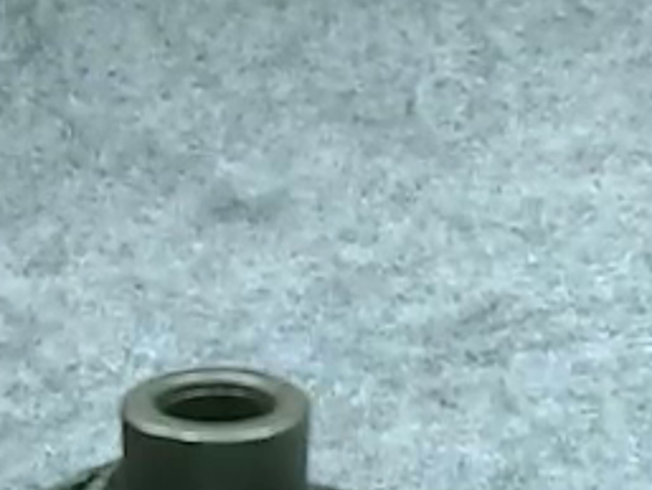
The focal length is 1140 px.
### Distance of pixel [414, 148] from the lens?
23.6 cm.

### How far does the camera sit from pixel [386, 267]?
22.1 cm.

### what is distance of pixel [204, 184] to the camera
23.2 cm.

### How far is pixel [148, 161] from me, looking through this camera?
23.6 cm.

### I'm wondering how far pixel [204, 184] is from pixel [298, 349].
4.3 cm.

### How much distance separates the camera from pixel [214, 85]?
24.6 cm.

